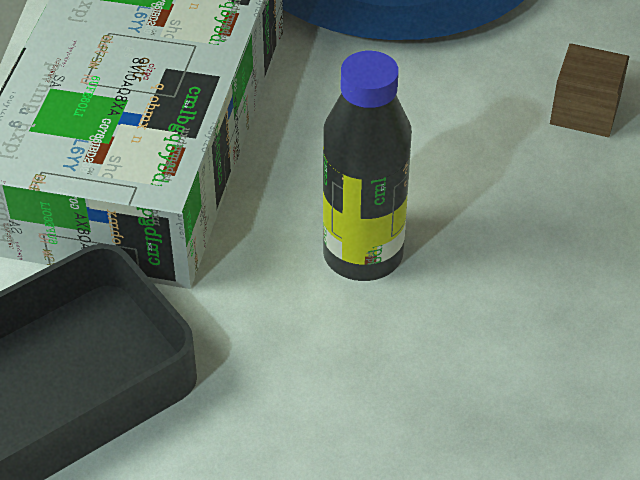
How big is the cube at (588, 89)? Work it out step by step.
Real size ≈ 5.3 cm
Opposite edges: (579, 130), (597, 49)
Size in pixels = √((597 - 579)² + (130 - 49)²) = 83 px
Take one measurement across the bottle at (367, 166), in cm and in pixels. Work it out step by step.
Real size ≈ 4.7 cm
Opposite edges: (323, 166), (409, 166)
Size in pixels = 409 - 323 = 86 px
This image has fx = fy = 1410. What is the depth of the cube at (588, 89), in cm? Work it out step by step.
Distance = focal length · real size / size in pixels = 1410 · 5.3 / 83 = 90.0 cm
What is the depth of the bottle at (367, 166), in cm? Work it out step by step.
Distance = focal length · real size / size in pixels = 1410 · 4.7 / 86 = 77.1 cm
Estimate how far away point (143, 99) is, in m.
0.829
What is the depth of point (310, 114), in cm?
91.7
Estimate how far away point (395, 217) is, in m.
0.791
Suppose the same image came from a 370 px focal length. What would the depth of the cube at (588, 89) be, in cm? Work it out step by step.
Distance = focal length · real size / size in pixels = 370 · 5.3 / 83 = 23.6 cm
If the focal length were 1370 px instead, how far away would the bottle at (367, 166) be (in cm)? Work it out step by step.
Distance = focal length · real size / size in pixels = 1370 · 4.7 / 86 = 74.9 cm
